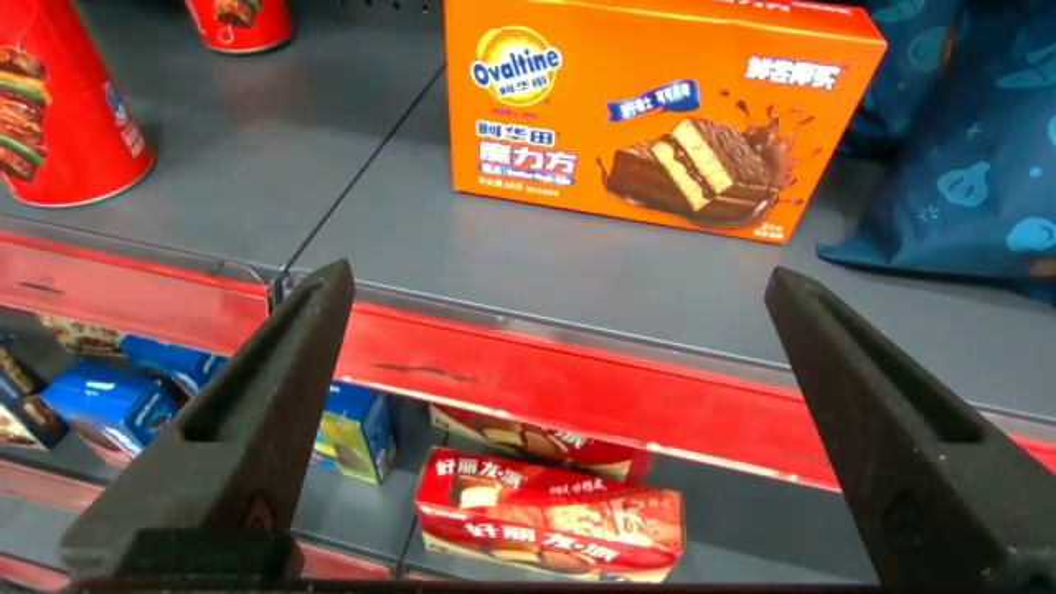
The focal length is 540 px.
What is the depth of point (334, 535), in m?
0.55
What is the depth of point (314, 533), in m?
0.55
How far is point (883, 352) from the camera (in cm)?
9.2
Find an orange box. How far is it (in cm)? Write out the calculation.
Position in the image: (662, 114)
Edges: (449, 122), (848, 122)
Size in the image = 848 − 449 = 399 px
Actual size ≈ 18.0 cm
Distance from the camera = focal length × actual size / size in the image = 540 × 18.0 / 399 = 24.4 cm
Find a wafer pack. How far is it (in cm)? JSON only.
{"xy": [545, 512], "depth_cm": 47.8}
